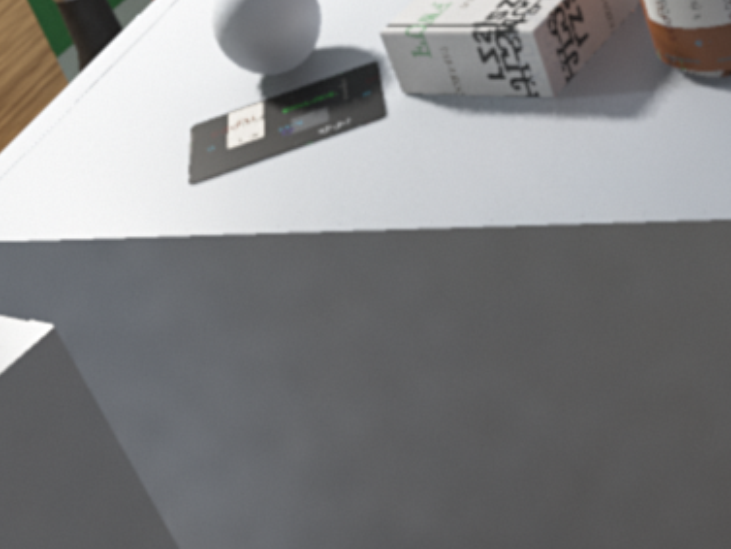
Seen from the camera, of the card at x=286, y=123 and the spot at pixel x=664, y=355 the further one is the card at x=286, y=123.
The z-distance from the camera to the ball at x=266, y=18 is 774 mm.
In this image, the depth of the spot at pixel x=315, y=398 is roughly 740 mm.
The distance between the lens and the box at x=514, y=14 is 701 mm.
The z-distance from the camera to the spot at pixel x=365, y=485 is 762 mm.
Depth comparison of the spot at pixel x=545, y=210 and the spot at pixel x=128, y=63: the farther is the spot at pixel x=128, y=63.
